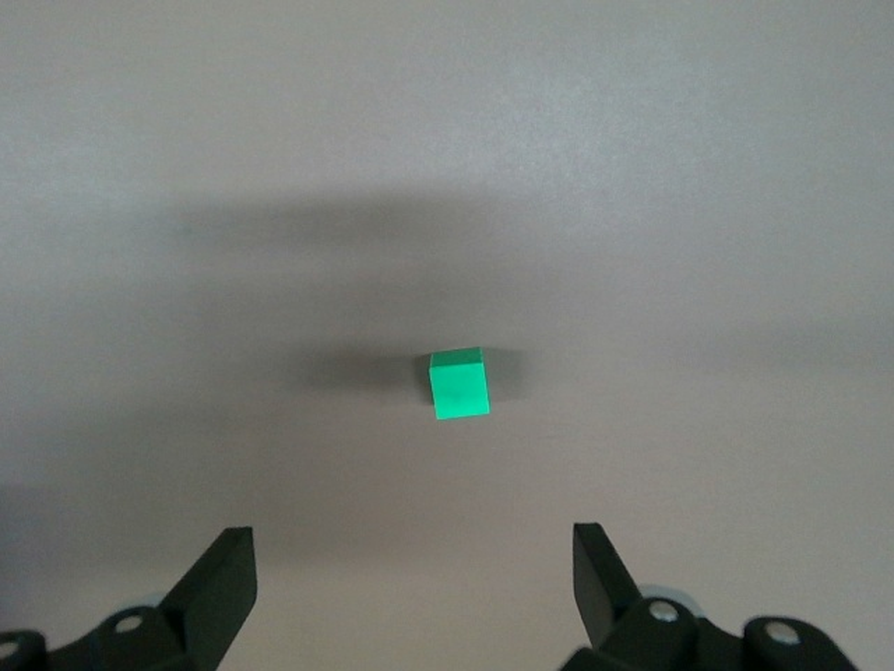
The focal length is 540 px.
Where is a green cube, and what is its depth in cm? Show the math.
Position in the image: (460, 385)
Edges: (454, 351), (463, 416)
Size in the image = sqrt((463 - 454)^2 + (416 - 351)^2) = 66 px
True size ≈ 4.4 cm
Depth = focal length * true size / size in the image = 540 * 4.4 / 66 = 36.0 cm
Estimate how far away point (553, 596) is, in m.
0.432
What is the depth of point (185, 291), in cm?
37.2
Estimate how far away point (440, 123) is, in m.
0.339
